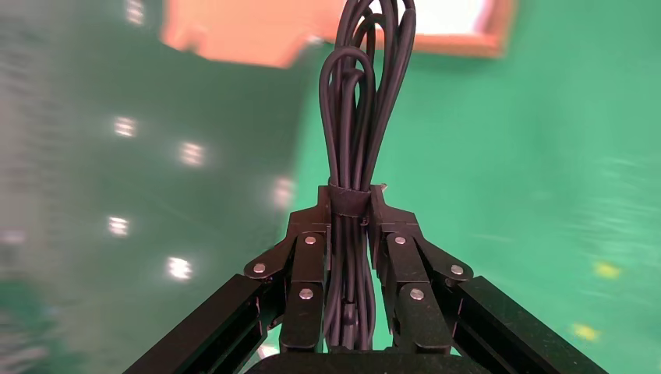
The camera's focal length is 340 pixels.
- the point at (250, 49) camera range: 16.4 inches
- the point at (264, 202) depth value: 18.0 inches
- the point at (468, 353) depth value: 4.0 inches
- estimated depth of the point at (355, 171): 6.0 inches
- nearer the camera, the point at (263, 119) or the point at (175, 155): The point at (263, 119)
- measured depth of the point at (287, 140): 16.7 inches
